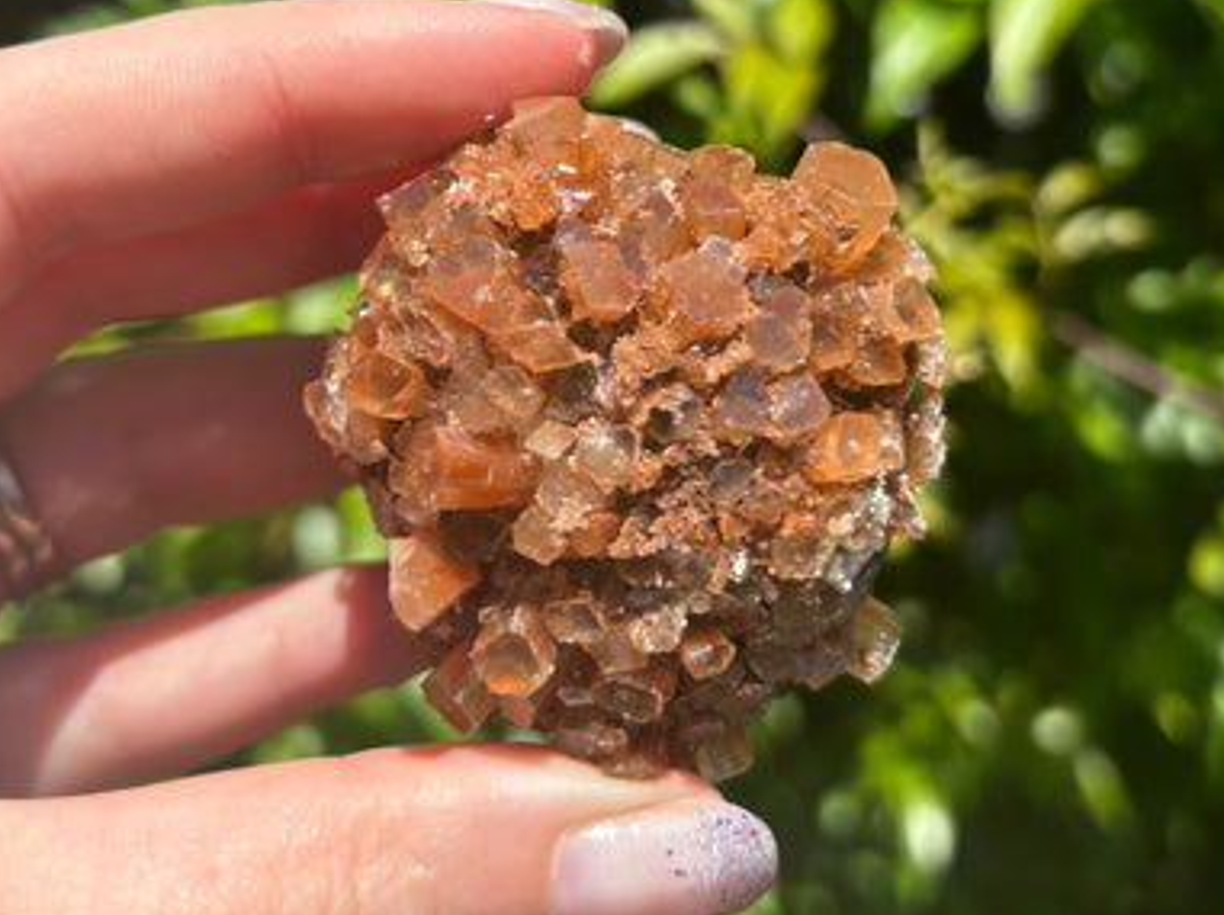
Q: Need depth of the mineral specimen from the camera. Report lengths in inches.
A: 8.0 inches
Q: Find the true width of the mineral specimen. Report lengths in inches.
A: 2.0 inches
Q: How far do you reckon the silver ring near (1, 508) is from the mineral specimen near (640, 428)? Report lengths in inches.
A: 3.1 inches
